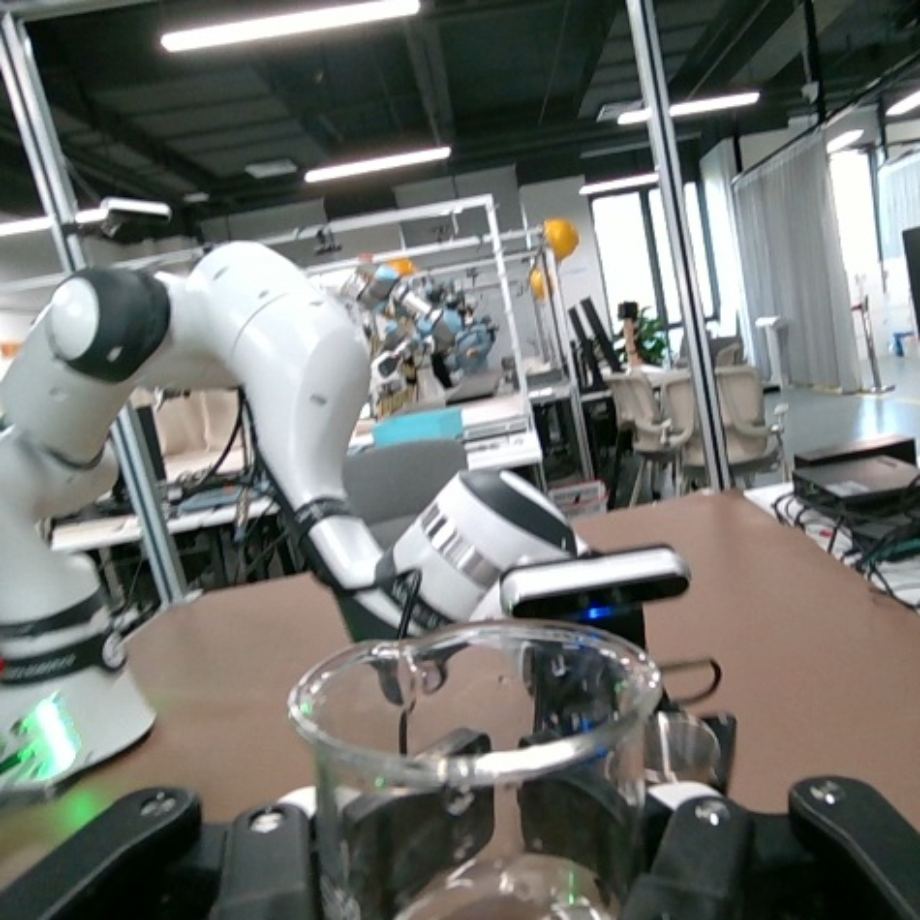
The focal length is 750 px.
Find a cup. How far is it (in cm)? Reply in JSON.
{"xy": [481, 783], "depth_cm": 9.4}
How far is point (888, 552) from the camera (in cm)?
104.5
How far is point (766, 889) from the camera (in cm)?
9.7
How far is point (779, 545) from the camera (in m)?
1.185
